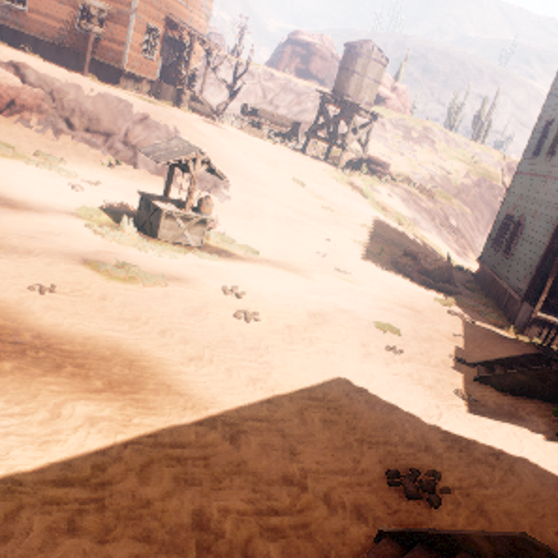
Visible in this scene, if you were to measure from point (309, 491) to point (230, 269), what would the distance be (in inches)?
351

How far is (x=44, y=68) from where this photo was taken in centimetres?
2904

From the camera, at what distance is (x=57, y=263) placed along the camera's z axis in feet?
37.2

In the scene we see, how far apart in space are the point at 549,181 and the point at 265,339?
604 inches

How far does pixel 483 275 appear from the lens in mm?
26193

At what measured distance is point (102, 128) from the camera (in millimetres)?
26147

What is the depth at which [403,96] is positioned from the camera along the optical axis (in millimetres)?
59062

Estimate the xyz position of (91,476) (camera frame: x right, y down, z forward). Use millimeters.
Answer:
(-1751, 1880, 5675)

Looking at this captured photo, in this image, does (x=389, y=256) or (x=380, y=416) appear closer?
(x=380, y=416)

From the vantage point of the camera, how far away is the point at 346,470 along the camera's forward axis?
7.08m

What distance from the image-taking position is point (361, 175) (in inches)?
1423

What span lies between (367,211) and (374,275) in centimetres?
1051

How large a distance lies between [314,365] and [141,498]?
517 cm

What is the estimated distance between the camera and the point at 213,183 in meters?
24.4

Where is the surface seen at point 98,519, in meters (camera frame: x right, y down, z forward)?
(-1.54, 2.08, 5.09)

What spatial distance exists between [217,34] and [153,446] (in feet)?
235

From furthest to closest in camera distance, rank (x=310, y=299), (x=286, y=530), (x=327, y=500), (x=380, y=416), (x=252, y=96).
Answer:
(x=252, y=96) > (x=310, y=299) > (x=380, y=416) > (x=327, y=500) > (x=286, y=530)

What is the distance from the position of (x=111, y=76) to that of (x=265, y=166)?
9.52 metres

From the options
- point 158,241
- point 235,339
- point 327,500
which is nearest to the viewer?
point 327,500

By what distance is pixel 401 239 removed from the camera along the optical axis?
28.7 meters

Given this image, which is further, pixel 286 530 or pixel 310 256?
pixel 310 256

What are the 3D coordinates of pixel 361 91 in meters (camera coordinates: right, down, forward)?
(4.83, -10.11, 35.56)
